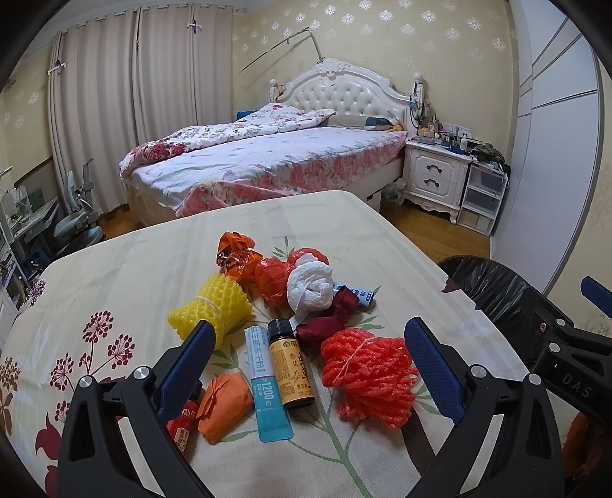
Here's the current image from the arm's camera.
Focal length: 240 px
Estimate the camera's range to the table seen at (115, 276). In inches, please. Roughly 10.5 inches from the viewpoint.
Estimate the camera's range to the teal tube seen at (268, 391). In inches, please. Roughly 5.9 inches from the viewpoint.
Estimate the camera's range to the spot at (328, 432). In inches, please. Roughly 5.2 inches from the viewpoint.
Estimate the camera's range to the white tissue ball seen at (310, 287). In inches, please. Roughly 7.5 inches from the viewpoint.
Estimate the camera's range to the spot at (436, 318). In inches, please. Roughly 8.1 inches from the viewpoint.
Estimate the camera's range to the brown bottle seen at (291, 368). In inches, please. Roughly 6.0 inches from the viewpoint.
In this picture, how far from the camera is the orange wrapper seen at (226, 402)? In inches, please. About 5.4 inches from the camera.
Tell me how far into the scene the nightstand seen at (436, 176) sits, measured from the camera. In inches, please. Estimated at 61.2 inches.
